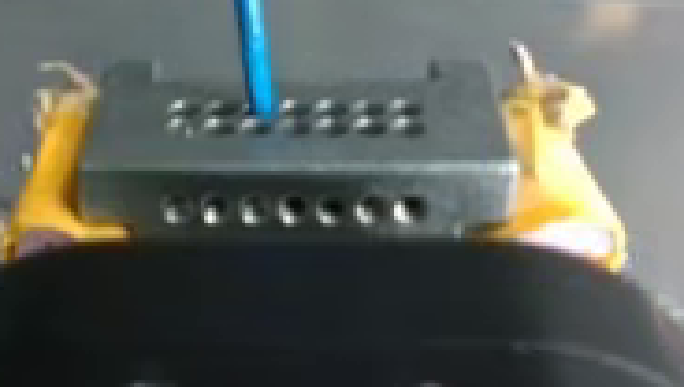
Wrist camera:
the spot at (20, 113) vs the spot at (533, 135), which is further away
Reply in plain English.
I think the spot at (20, 113).
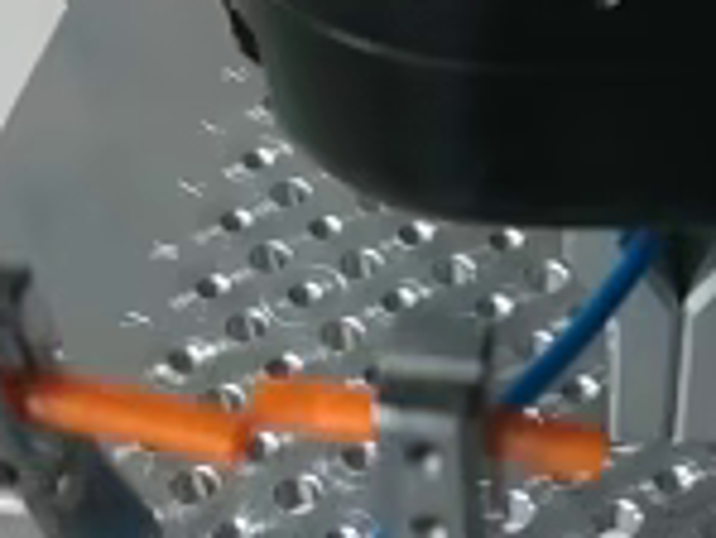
the spot at (343, 415) vs the spot at (314, 357), which is further away
Reply in plain English.
I think the spot at (314, 357).
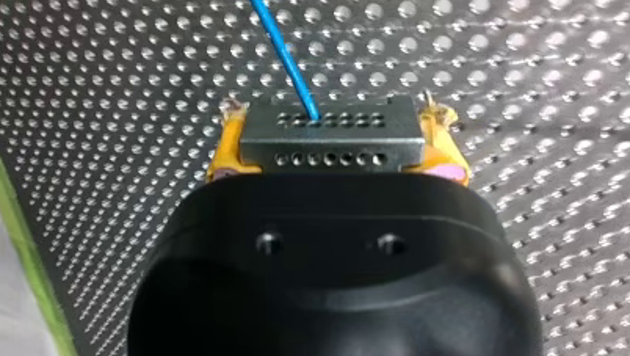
the spot at (16, 188) vs the spot at (249, 257), which is further away
Reply in plain English.
I think the spot at (16, 188).
